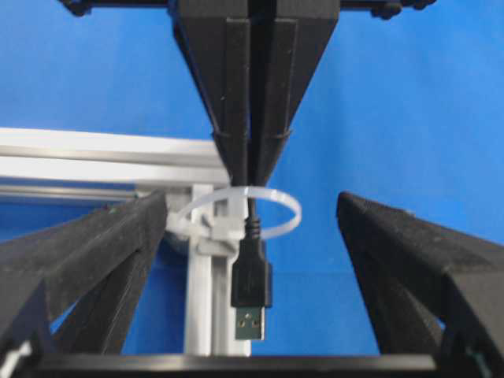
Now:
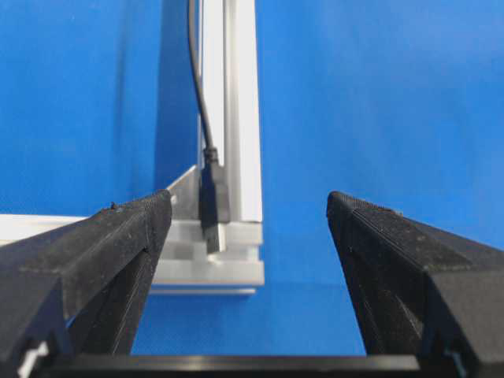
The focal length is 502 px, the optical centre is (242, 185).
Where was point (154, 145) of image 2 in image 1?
out of view
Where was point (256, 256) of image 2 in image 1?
out of view
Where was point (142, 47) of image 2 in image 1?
out of view
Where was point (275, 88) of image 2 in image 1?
out of view
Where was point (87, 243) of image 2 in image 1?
on the gripper
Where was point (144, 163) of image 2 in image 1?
out of view
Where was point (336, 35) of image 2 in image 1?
out of view
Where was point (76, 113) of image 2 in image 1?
out of view
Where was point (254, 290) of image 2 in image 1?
out of view
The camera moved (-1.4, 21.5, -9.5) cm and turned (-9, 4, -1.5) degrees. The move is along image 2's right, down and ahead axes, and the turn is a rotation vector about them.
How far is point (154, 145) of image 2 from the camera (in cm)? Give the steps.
Same point in image 1: out of view, so can't triangulate
Depth by eye ≈ 27.7 cm
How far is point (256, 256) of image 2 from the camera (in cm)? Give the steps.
Same point in image 1: out of view, so can't triangulate
Depth by eye ≈ 24.6 cm
